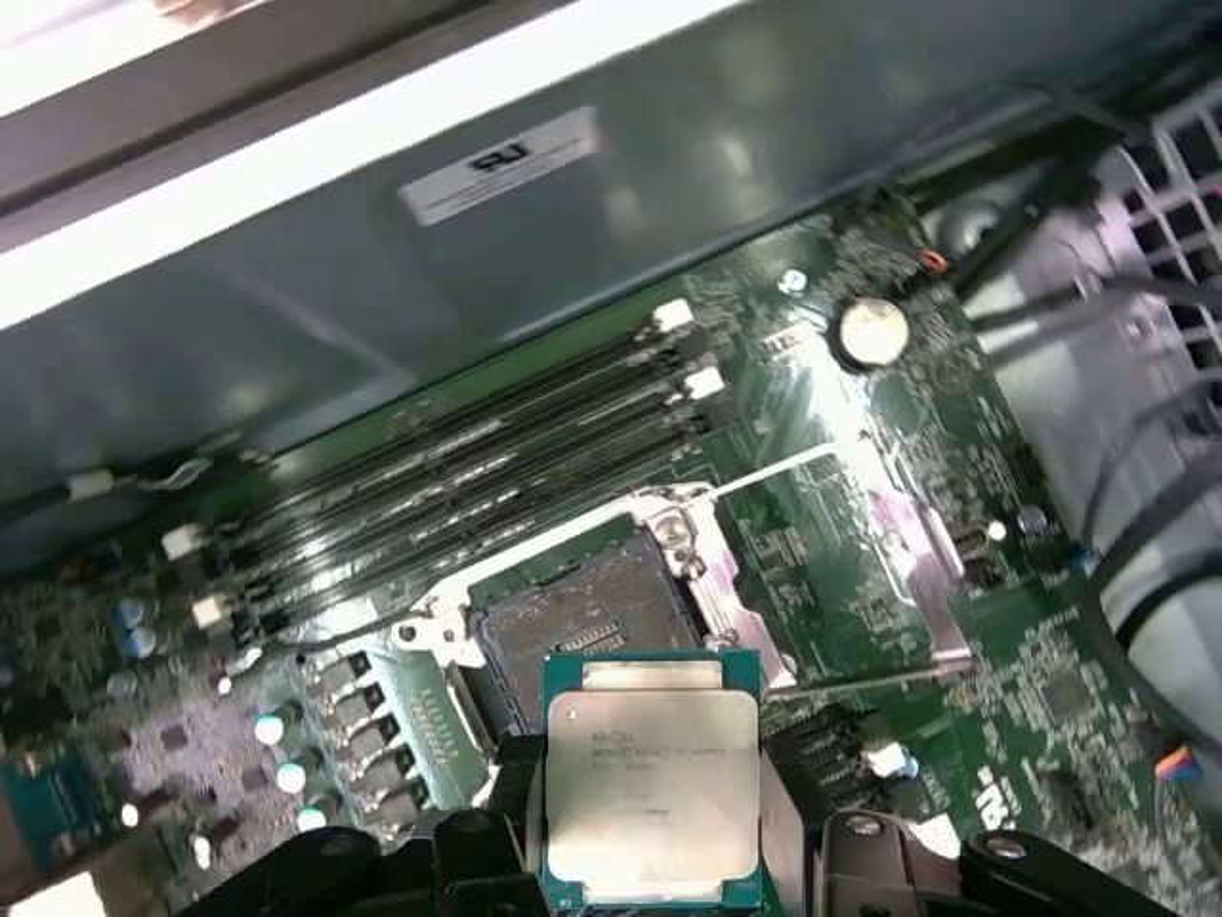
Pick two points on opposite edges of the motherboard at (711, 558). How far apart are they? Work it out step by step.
Actual size ≈ 29.0 cm
Endpoints: (62, 558), (1074, 559)
Size in pixels = √((1074 - 62)² + (559 - 558)²) = 1012 px
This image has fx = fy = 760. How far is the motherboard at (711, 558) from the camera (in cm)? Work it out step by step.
Depth = focal length × actual size / size in pixels = 760 × 29.0 / 1012 = 21.8 cm
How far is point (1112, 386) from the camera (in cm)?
24.2
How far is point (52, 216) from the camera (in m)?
0.073
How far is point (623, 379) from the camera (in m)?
0.219
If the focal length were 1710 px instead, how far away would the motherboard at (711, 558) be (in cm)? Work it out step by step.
Depth = focal length × actual size / size in pixels = 1710 × 29.0 / 1012 = 49.0 cm
